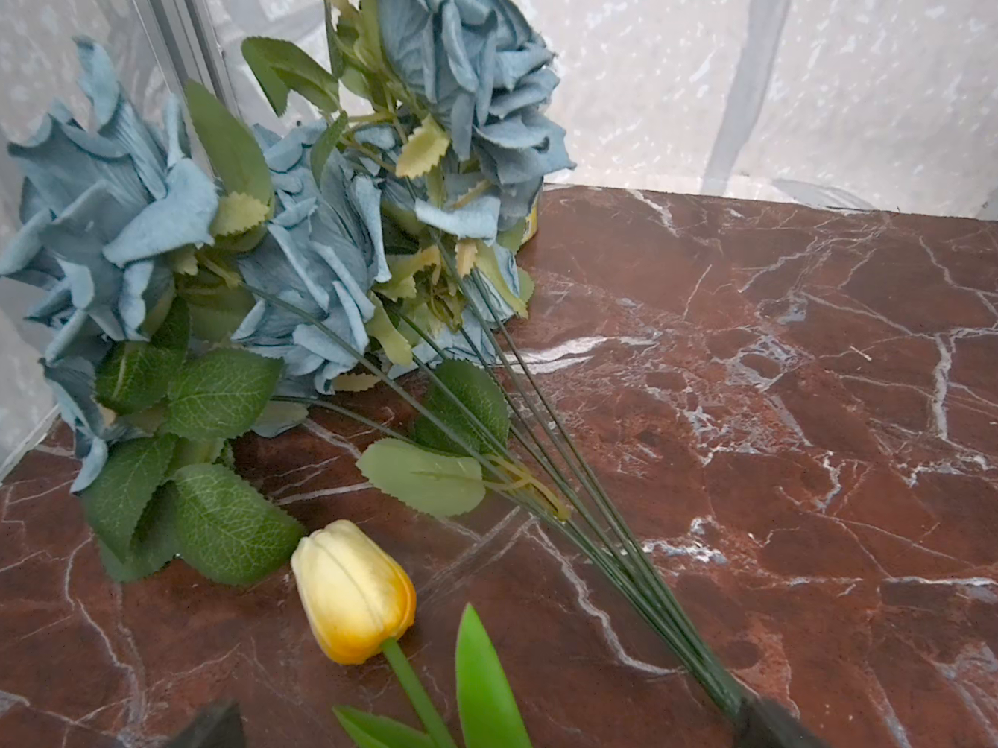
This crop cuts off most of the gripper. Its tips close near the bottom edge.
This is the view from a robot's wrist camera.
Projected onto the approach axis, the distance from the fingertips to the yellow tulip near (355,591) comes to 55 millimetres.
Relative to the end effector, the yellow tulip near (355,591) falls on the left.
